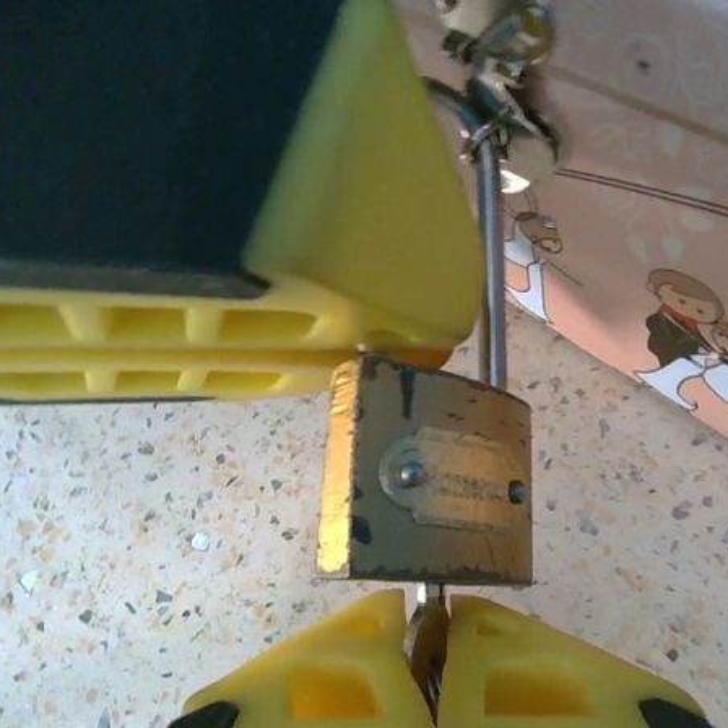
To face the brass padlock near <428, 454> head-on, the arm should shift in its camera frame up.
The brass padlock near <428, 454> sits 7 centimeters from the camera.
